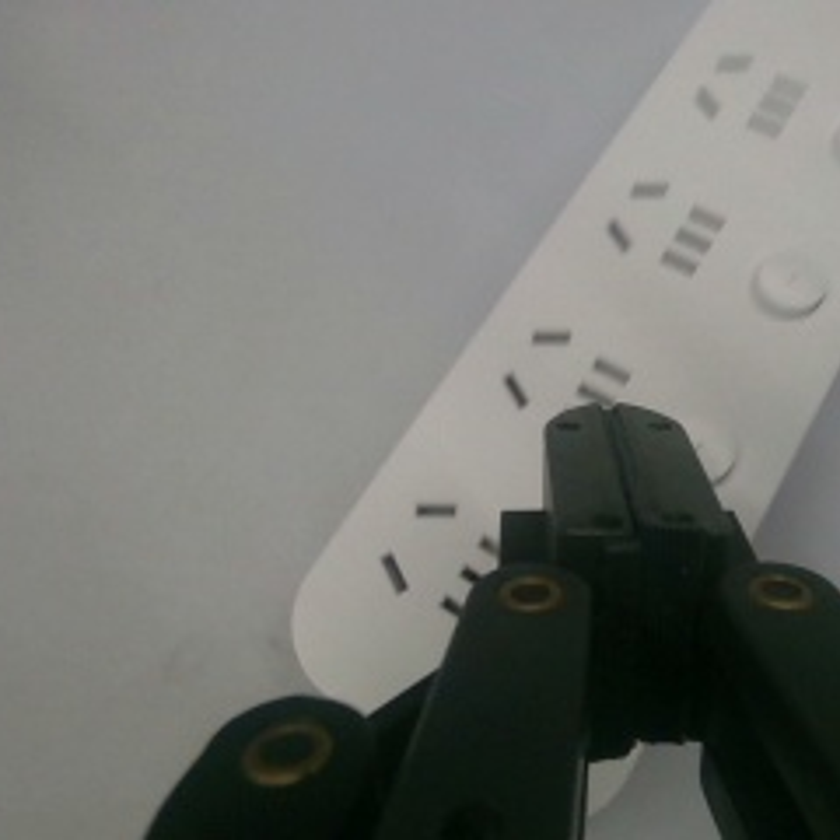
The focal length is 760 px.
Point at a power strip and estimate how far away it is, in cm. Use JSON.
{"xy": [687, 302], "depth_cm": 15.6}
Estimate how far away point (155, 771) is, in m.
0.15
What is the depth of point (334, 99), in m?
0.22
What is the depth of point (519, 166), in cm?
20.9
